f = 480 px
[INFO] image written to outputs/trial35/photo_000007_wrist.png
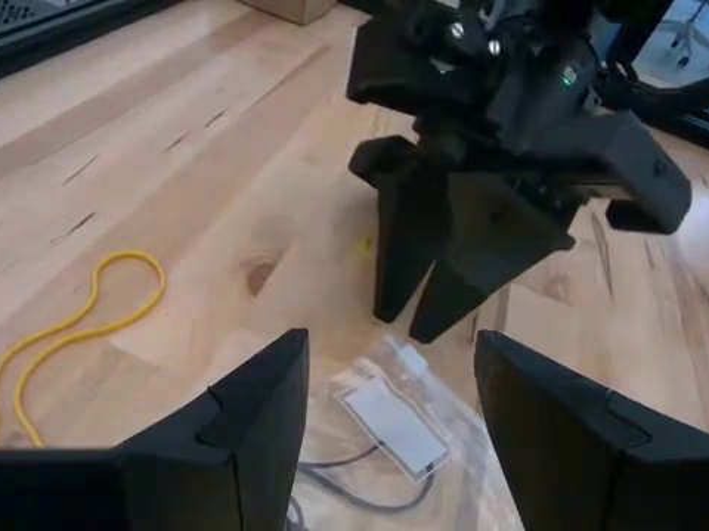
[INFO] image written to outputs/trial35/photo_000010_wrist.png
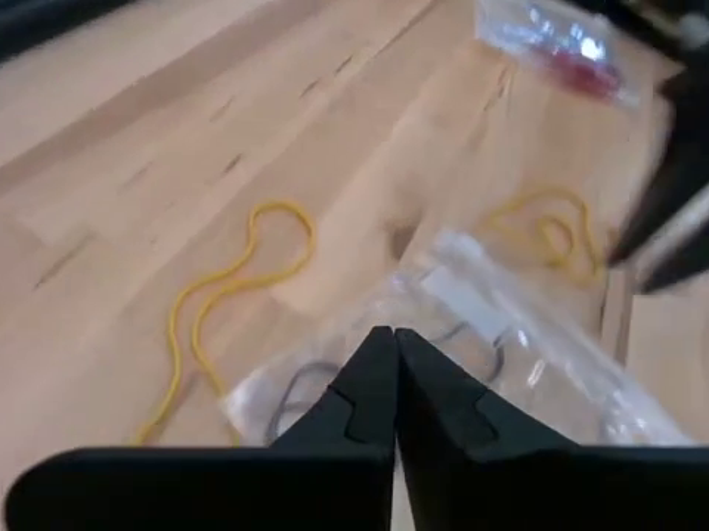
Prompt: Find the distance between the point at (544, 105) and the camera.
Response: I'd say 38.0 cm.

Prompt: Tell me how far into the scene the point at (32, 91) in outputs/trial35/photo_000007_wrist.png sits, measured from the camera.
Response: Its depth is about 31.3 cm.

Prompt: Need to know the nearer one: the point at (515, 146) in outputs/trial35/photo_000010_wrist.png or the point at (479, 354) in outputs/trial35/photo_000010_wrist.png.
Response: That would be the point at (479, 354) in outputs/trial35/photo_000010_wrist.png.

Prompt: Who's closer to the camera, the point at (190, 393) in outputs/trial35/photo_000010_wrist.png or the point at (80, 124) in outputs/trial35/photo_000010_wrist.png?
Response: I'd say the point at (190, 393) in outputs/trial35/photo_000010_wrist.png.

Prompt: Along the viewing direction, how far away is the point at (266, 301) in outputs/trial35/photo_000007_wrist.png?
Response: About 24.4 cm from the camera.

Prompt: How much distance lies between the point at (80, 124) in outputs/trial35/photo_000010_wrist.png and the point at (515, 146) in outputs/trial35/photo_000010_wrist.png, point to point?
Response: Close to 26.9 cm.

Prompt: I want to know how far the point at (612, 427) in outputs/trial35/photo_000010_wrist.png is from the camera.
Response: I'd say 22.8 cm.

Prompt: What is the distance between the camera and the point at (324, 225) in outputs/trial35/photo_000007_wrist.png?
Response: The camera is 29.5 cm from the point at (324, 225) in outputs/trial35/photo_000007_wrist.png.

